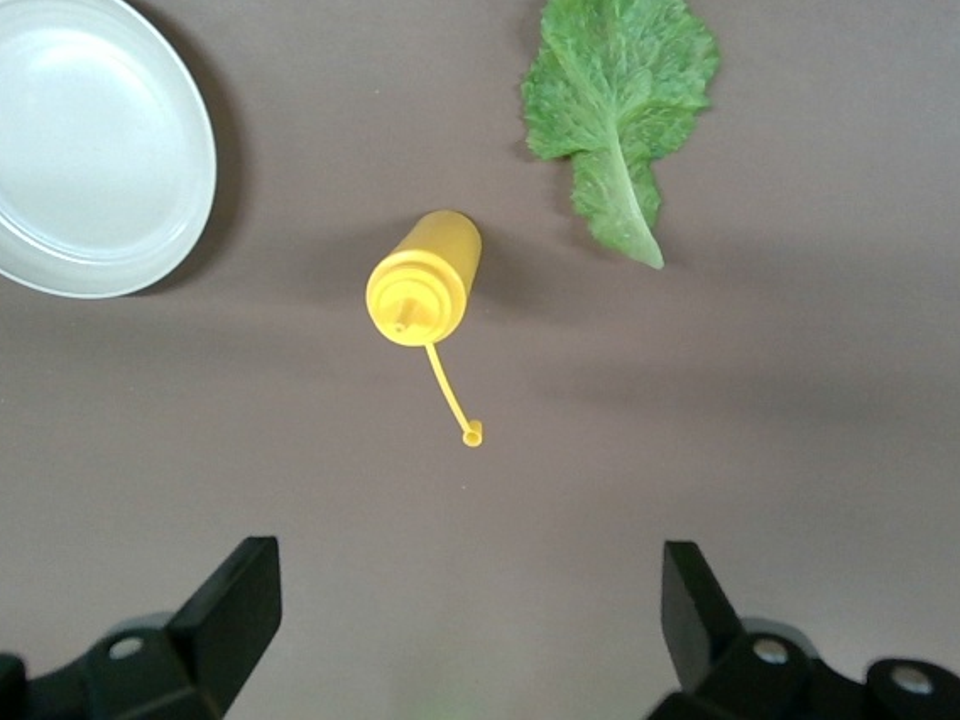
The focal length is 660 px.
If you average the pixel positions of the yellow squeeze bottle at 423,278 and the ruffled green lettuce leaf, is the result to the right or left of the ruffled green lettuce leaf? Answer: Left
If I exchange the positions of the ruffled green lettuce leaf and the yellow squeeze bottle at 423,278, which way does the yellow squeeze bottle at 423,278 travel in this photo, left or right? Answer: Right
